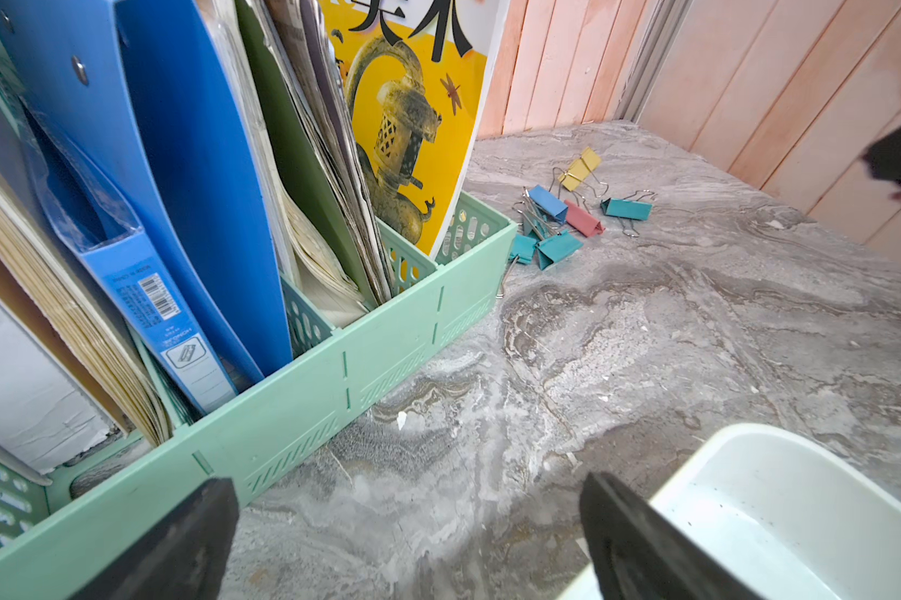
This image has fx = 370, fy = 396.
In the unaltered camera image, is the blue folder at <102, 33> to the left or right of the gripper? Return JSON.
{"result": "left"}
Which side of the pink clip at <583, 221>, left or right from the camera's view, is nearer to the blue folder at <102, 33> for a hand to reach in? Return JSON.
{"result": "left"}
